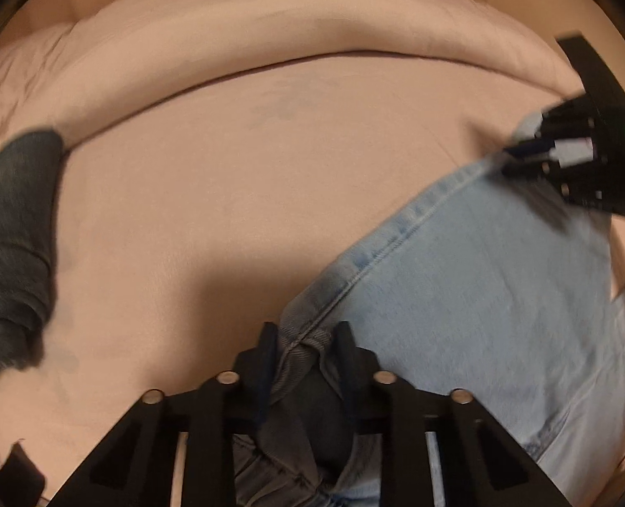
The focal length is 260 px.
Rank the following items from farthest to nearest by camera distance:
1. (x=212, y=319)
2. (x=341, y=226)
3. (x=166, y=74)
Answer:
(x=166, y=74) → (x=341, y=226) → (x=212, y=319)

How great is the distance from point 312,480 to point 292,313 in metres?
0.086

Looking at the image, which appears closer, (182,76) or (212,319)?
(212,319)

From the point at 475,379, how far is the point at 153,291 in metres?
0.186

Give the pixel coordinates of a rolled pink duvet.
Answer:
(268,32)

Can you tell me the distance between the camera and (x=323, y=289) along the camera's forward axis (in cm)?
12.5

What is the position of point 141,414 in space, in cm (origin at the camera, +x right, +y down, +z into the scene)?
(-5.3, 4.9, 5.4)

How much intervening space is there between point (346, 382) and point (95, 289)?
0.161m

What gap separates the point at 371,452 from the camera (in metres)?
0.093

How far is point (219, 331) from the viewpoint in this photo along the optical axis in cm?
11.8

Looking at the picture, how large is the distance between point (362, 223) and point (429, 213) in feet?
0.151

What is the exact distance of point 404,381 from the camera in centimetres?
7.4

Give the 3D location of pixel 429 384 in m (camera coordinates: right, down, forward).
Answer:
(0.060, 0.066, 0.109)

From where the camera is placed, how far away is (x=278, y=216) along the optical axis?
0.144m

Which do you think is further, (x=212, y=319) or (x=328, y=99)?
(x=328, y=99)

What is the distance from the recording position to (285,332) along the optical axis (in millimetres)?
115

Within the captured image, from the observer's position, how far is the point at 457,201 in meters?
0.153

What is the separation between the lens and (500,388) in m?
0.105

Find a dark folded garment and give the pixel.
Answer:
[14, 244]
